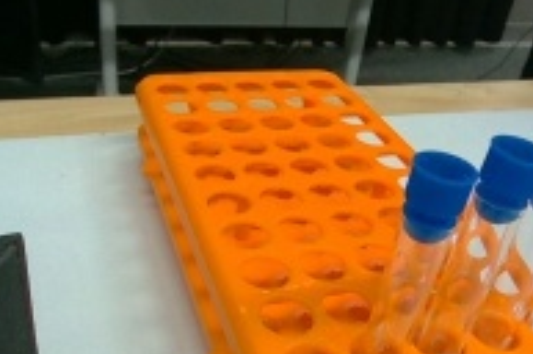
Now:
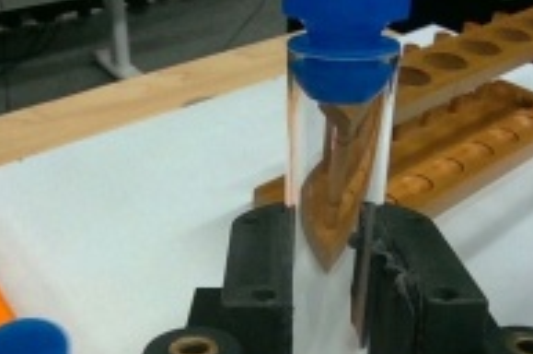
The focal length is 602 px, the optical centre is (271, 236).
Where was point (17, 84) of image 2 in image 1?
hidden
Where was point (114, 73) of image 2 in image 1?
hidden
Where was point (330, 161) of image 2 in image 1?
moved
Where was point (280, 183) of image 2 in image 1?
out of view
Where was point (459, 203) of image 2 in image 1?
out of view
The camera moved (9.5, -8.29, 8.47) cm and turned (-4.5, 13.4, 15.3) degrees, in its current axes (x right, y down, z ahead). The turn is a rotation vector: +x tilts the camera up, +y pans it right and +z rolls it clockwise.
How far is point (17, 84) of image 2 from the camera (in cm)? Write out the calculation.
Match in image 1: hidden, so can't triangulate
Depth ~ 177.4 cm
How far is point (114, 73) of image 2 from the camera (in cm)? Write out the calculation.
Match in image 1: hidden, so can't triangulate
Depth ~ 182.3 cm
